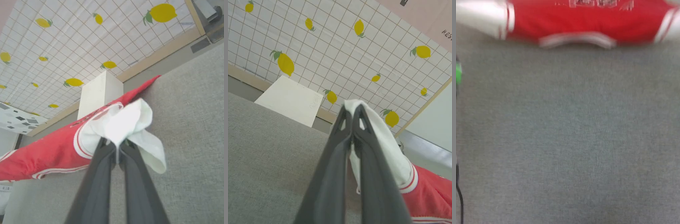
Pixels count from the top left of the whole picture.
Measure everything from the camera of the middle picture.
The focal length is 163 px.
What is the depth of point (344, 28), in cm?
64.0
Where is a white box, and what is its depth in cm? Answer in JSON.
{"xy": [290, 100], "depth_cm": 66.2}
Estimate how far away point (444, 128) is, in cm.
112.0
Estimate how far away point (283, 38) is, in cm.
67.0
